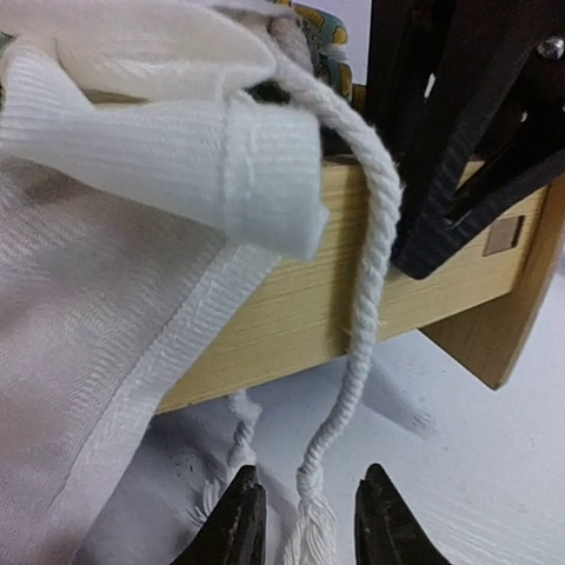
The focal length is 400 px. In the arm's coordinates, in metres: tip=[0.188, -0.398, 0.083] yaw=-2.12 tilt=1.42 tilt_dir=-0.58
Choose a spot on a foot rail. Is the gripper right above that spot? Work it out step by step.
Foot rail: pixel (303, 294)
Where the gripper would land: (280, 557)
Gap right in the picture ≈ -0.010 m (as if seen from straight overhead; perspective puts the point's pixel right of the landing spot)
Gap up in the picture ≈ 0.022 m
Picture right, in the arm's axes = (cos(yaw), sin(yaw)) = (cos(-2.12), sin(-2.12)) = (-0.522, -0.853)
Picture up, in the arm's axes = (-sin(yaw), cos(yaw)) = (0.853, -0.522)
Move = gap right × picture right + gap up × picture up = -0.010 × (-0.522, -0.853) + 0.022 × (0.853, -0.522) = (0.024, -0.003) m
Goal = tip + move = (0.188, -0.398) + (0.024, -0.003) = (0.212, -0.401) m
Length of the move = √(0.024² + (-0.003)²) = 0.024 m
Lined up (within 0.02 m)? 0.024 ≥ 0.02, so no
